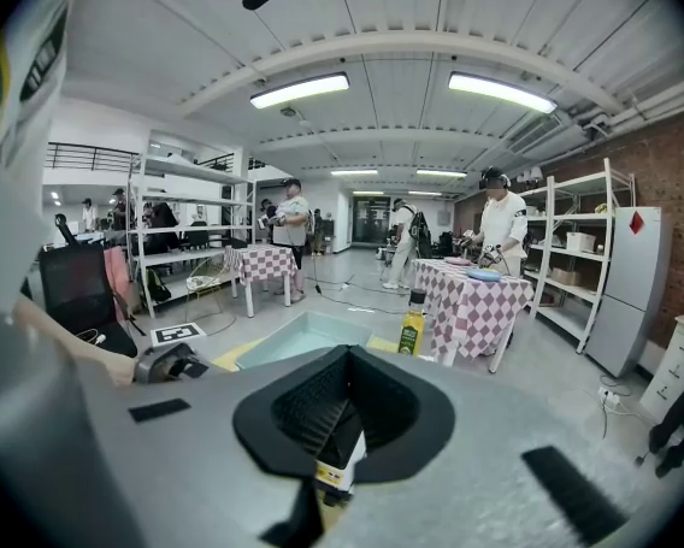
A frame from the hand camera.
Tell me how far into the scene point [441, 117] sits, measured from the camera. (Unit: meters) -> 2.045
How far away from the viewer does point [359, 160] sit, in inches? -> 173.0
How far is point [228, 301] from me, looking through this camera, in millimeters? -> 2438
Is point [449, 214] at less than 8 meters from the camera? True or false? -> true
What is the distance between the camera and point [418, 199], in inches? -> 216.8
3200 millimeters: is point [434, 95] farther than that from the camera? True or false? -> false
